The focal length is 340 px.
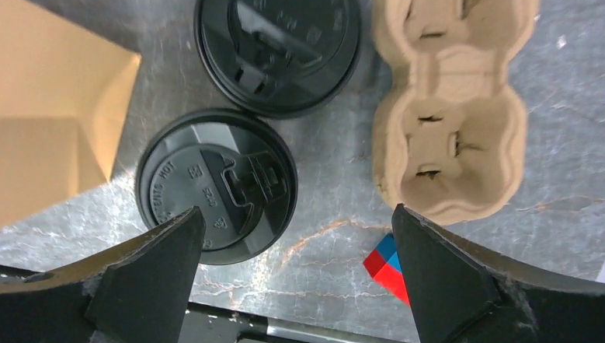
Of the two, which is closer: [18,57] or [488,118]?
[18,57]

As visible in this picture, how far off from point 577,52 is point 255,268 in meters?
0.363

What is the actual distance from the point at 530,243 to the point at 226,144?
337 millimetres

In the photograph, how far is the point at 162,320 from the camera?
104 mm

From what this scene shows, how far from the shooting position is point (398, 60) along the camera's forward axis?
0.234 m

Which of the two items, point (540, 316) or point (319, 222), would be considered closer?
point (540, 316)

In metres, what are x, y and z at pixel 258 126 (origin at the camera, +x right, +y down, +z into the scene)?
(-0.024, -0.024, 0.183)

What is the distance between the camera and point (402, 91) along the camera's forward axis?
0.763 feet

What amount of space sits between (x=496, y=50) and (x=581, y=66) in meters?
0.151

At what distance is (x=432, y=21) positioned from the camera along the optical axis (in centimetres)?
26.0

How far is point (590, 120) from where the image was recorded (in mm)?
328

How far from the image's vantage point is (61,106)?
19.9 centimetres

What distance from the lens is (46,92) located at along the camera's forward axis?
0.591ft

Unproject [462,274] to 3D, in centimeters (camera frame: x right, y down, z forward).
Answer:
(4.1, 2.7, 8.6)

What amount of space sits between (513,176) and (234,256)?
8.17 inches

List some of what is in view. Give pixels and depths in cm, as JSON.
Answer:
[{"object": "takeout coffee", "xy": [216, 195], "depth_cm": 18.0}]

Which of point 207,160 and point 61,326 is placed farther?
point 207,160

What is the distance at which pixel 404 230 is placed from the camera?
134 mm
